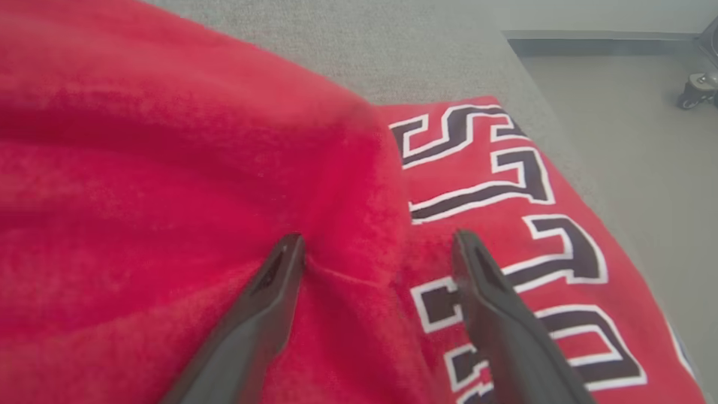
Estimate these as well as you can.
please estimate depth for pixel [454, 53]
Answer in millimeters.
199 millimeters.
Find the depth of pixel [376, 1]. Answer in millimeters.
220 millimeters.
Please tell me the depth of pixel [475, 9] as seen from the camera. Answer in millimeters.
230 millimeters.
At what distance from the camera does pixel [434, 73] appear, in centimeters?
18.7 centimeters.
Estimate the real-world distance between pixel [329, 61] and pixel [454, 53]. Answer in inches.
2.7 inches.
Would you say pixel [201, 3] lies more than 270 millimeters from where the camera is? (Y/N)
N.
